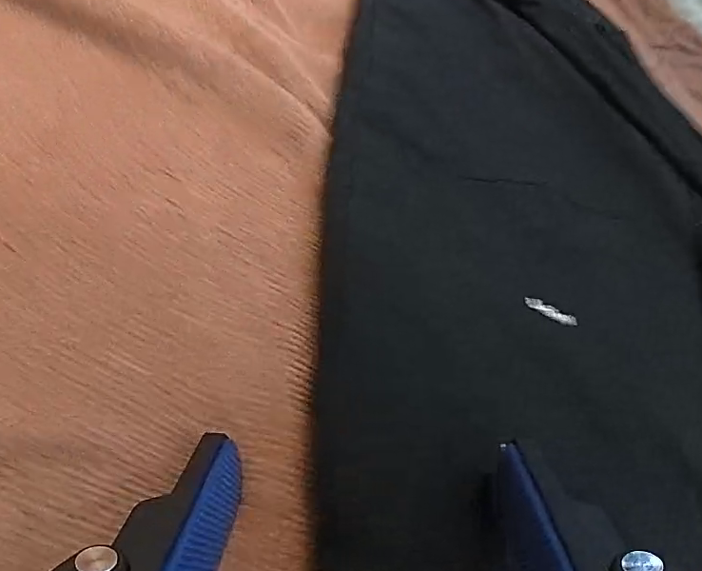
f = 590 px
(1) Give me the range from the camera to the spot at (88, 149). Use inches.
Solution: 4.9 inches
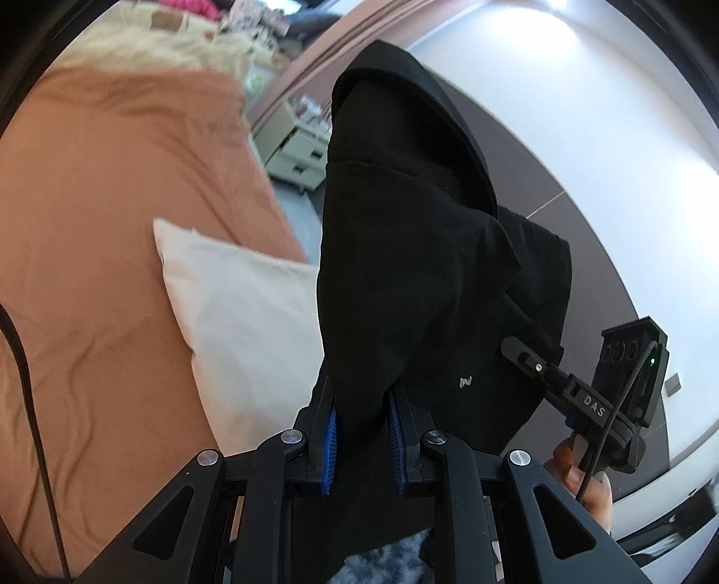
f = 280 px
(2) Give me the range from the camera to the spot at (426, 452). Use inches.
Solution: 2.7 inches
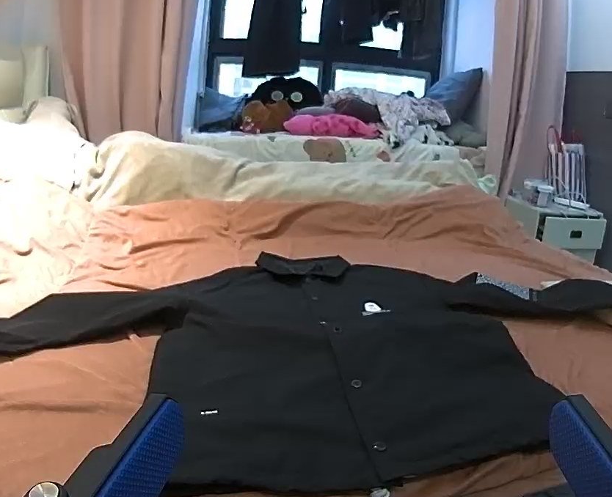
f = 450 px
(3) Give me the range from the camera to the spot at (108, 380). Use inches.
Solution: 20.2 inches
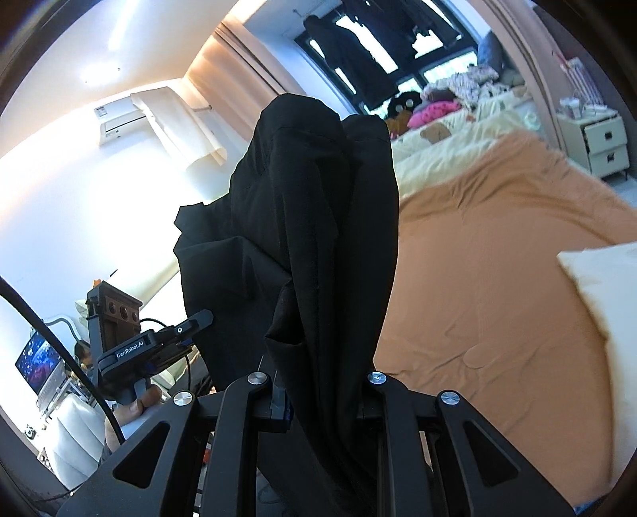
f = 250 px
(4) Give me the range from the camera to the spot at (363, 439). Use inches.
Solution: 2.7 inches
